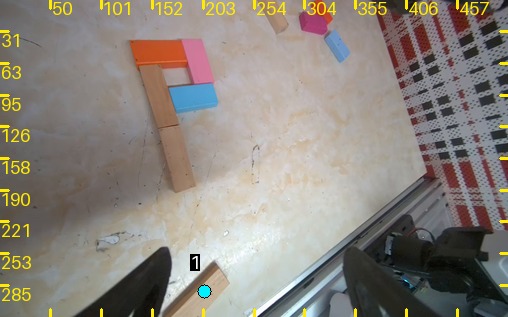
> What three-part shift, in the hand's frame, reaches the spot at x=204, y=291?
6.2 centimetres left, then 13.8 centimetres down, then 5.7 centimetres forward.
